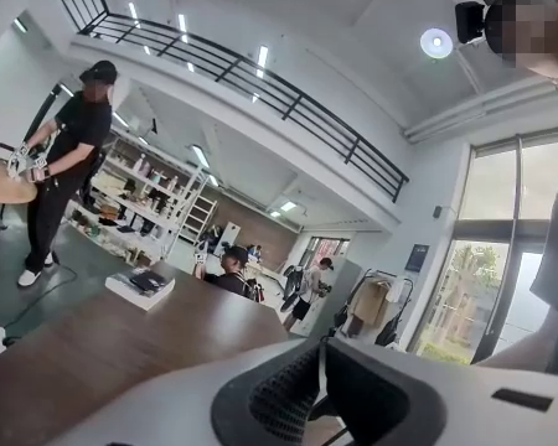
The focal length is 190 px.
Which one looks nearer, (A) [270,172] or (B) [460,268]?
(B) [460,268]

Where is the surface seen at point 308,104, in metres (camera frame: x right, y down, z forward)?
(0.426, -2.078, 3.022)

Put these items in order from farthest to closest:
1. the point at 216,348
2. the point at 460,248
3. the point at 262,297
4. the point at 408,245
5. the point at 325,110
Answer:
the point at 325,110, the point at 408,245, the point at 460,248, the point at 262,297, the point at 216,348

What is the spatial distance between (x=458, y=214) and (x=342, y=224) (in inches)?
110.93

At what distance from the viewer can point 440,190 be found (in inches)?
94.59

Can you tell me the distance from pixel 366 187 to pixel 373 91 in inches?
89.00

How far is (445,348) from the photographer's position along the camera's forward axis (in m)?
1.460

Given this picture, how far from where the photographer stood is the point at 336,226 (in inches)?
196.45

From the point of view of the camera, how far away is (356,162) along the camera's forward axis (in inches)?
124.81

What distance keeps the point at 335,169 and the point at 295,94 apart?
1560 millimetres

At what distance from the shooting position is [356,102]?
3.225 m

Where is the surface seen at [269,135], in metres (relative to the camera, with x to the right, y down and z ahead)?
(-0.164, -1.267, 2.675)

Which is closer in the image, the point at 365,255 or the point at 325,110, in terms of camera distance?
the point at 325,110

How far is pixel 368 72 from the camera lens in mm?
2973

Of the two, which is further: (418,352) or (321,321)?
(321,321)

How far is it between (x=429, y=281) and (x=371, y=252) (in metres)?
1.396

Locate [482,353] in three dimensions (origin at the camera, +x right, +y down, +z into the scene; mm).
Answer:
(2071, 1356, 936)

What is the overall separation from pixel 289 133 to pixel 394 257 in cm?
259.1

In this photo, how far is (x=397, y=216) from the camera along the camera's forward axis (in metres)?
2.950

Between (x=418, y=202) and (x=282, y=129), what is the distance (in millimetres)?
2599

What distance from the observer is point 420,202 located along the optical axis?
270.2 centimetres

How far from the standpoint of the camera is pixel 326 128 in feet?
10.133

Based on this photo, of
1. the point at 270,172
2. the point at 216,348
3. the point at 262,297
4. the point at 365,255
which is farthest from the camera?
the point at 270,172
